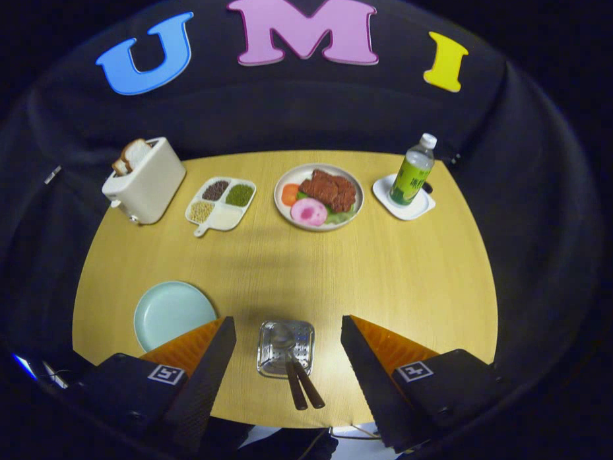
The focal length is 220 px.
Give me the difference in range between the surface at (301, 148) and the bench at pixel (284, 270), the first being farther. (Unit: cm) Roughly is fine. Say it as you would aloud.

Twenty-two centimetres

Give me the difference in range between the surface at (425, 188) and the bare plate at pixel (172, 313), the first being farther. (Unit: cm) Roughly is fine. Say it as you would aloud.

Fifteen centimetres

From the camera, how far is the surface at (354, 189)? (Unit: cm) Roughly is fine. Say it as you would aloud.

Forty-seven centimetres

